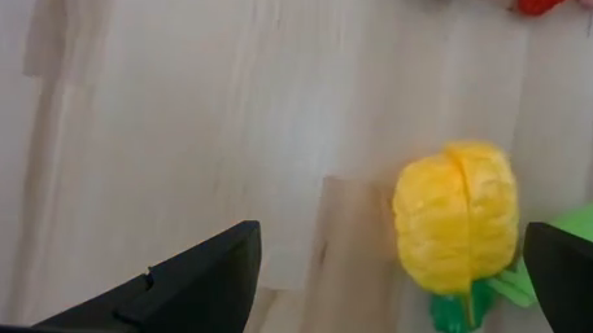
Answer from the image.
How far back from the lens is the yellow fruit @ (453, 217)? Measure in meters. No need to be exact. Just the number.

0.15

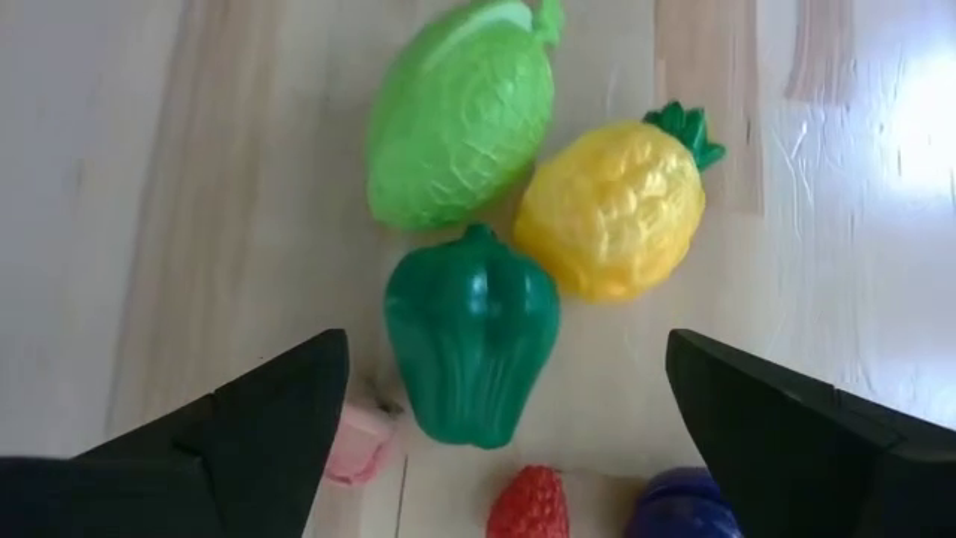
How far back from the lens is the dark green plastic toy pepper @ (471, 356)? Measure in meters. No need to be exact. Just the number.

0.11

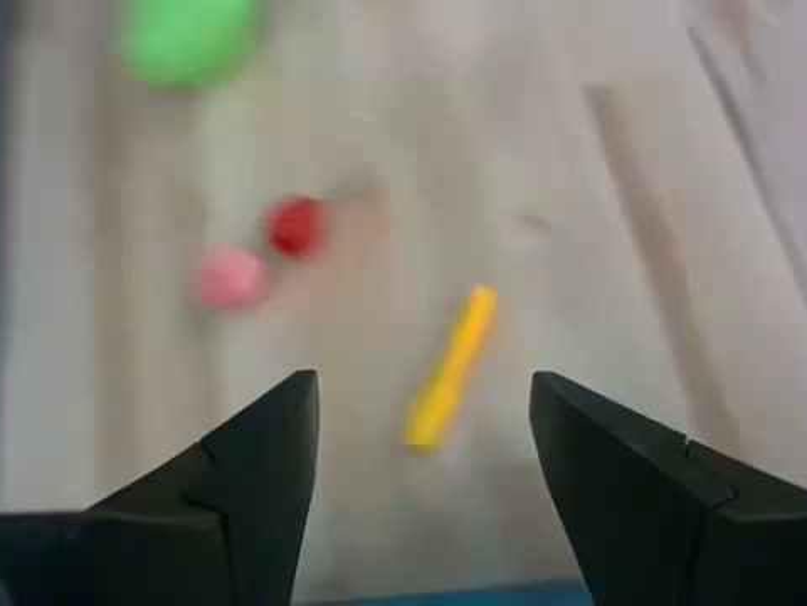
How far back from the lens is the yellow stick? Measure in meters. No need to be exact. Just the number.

0.20

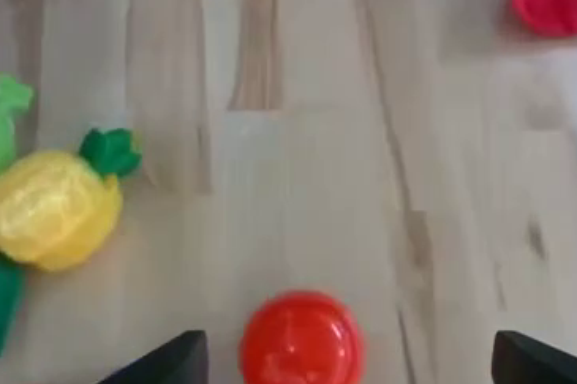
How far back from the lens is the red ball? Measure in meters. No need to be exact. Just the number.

0.21

